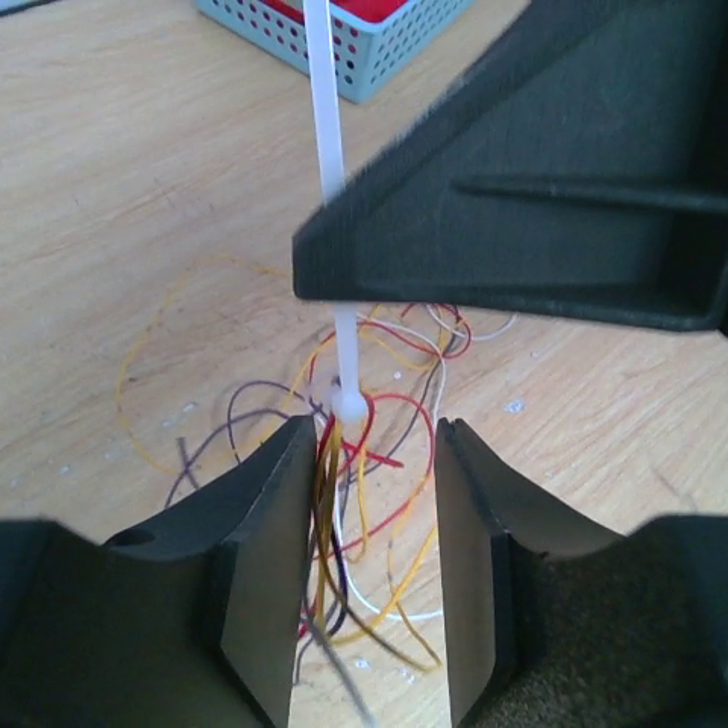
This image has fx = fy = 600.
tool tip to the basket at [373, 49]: 42.5 centimeters
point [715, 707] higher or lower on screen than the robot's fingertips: lower
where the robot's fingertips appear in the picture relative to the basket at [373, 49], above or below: below
